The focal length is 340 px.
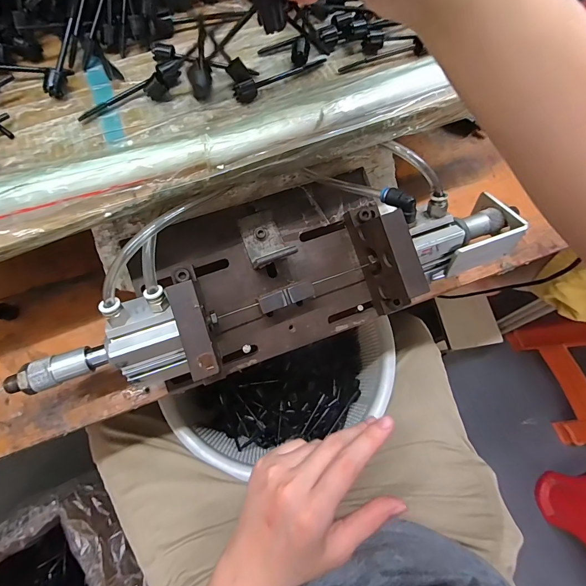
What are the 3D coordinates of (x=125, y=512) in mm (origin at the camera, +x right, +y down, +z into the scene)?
(-211, 271, 441)

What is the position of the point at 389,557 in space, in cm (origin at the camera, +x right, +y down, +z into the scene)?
(8.7, 23.9, 34.5)

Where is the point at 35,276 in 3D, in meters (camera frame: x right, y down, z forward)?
(-0.263, -0.018, 0.331)

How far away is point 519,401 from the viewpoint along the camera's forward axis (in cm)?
110.4

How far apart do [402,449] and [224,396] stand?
10.21 inches

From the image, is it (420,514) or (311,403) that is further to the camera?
(311,403)

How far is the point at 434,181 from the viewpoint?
0.286m

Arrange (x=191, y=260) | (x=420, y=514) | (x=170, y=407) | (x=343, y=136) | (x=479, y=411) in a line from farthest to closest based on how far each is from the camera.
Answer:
1. (x=479, y=411)
2. (x=170, y=407)
3. (x=420, y=514)
4. (x=191, y=260)
5. (x=343, y=136)

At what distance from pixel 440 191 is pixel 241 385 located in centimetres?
38.5

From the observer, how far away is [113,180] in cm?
21.7

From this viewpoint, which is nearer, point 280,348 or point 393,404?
point 280,348

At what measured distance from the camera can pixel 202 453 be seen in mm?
470

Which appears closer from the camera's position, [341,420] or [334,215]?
[334,215]

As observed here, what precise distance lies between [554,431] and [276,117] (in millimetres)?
1243

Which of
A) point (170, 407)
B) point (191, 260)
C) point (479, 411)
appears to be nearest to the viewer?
point (191, 260)

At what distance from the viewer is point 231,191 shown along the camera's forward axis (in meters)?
0.331

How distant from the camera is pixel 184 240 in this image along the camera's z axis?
309mm

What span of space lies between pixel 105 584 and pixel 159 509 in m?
0.188

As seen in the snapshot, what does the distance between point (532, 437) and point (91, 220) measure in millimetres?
1291

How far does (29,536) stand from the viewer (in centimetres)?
50.7

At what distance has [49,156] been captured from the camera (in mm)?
230

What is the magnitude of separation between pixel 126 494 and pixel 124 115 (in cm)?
43.6

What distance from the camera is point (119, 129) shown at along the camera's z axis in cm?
24.3
